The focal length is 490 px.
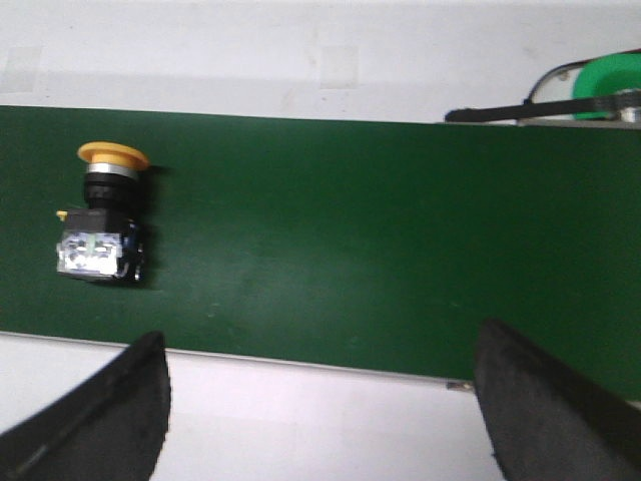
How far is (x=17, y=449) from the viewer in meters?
0.07

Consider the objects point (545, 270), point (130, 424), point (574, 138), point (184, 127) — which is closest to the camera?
point (130, 424)

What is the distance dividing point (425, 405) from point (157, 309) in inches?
7.12

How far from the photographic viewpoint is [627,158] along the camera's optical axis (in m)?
0.29

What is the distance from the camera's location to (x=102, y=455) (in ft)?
0.27

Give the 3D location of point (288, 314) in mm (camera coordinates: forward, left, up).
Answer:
(279, 16, -48)

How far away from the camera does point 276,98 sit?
40.5 cm

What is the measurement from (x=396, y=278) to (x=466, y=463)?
13.2 cm

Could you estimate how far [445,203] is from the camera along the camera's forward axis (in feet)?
0.95

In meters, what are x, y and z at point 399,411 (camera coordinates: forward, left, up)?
(0.325, -0.053, -0.119)

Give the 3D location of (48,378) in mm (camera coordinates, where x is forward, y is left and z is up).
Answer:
(351, 189, -105)

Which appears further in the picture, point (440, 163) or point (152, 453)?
point (440, 163)

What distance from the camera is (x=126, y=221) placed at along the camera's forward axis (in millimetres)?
290

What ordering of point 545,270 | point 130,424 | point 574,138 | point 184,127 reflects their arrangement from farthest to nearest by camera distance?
point 184,127
point 574,138
point 545,270
point 130,424

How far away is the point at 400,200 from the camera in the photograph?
0.961 feet

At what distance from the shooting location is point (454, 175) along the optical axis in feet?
0.97

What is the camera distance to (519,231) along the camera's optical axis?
28.1 cm

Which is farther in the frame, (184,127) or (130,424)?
(184,127)

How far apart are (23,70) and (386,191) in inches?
13.77

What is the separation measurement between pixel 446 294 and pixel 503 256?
0.128ft

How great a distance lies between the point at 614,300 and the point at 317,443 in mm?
196

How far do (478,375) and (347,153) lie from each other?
20.9cm

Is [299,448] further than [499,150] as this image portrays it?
Yes
